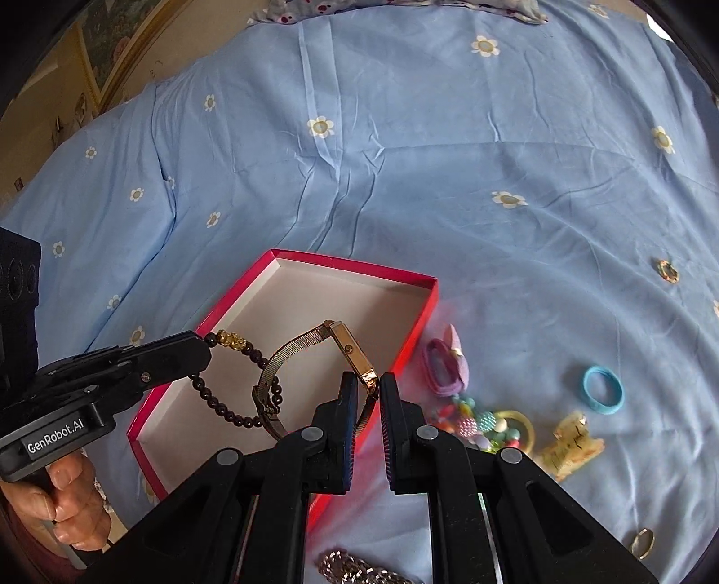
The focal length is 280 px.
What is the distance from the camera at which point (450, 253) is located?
10.13 inches

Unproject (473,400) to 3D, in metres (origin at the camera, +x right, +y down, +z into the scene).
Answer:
(0.074, 0.063, 0.170)

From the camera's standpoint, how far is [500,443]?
14.2cm

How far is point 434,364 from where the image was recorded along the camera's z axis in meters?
0.19

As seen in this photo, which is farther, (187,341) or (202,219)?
(202,219)

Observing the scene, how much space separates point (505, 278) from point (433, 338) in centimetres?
8.8

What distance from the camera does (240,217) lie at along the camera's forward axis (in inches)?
19.62

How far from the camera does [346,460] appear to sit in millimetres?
72

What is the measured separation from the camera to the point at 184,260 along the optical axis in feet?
1.58

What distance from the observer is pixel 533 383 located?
16.5cm

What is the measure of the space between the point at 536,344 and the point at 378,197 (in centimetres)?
29.0

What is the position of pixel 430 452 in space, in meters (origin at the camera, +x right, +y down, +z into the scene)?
(0.019, 0.041, 0.070)

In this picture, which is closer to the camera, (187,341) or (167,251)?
(187,341)

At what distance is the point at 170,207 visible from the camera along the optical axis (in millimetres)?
614

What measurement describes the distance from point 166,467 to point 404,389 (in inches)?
9.57

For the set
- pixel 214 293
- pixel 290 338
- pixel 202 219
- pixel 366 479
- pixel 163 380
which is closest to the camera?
pixel 163 380

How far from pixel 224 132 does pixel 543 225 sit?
62.8 cm

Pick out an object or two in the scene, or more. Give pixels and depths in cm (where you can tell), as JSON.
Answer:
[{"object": "silver chain", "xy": [355, 568]}, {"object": "purple hair tie", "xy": [443, 366]}, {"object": "blue hair tie", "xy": [603, 389]}, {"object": "gold ring", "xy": [643, 542]}, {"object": "red box", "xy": [234, 297], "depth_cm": 29.1}, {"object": "gold watch", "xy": [348, 353], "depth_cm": 11.7}]
